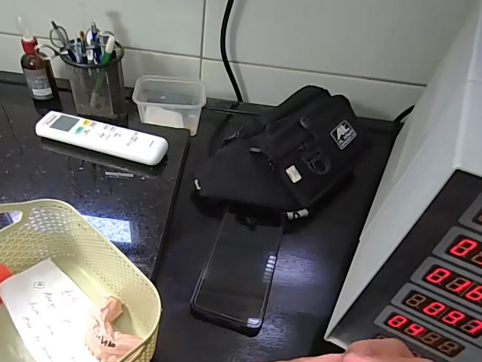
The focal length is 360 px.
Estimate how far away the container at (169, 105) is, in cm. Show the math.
Opposite edges: (134, 87), (205, 105)
Real span parallel to the image plane ≈ 11.4 cm
Apparent span = √((205 − 134)² + (105 − 87)²) = 73 px
Distance from the camera = focal length × real span ÷ apparent span = 360 × 11.4 ÷ 73 = 56.2 cm
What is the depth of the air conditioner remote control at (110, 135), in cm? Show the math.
Opposite edges: (38, 121), (166, 154)
Real span parallel to the image plane ≈ 18.0 cm
Apparent span = √((166 − 38)² + (154 − 121)²) = 132 px
Distance from the camera = focal length × real span ÷ apparent span = 360 × 18.0 ÷ 132 = 49.1 cm
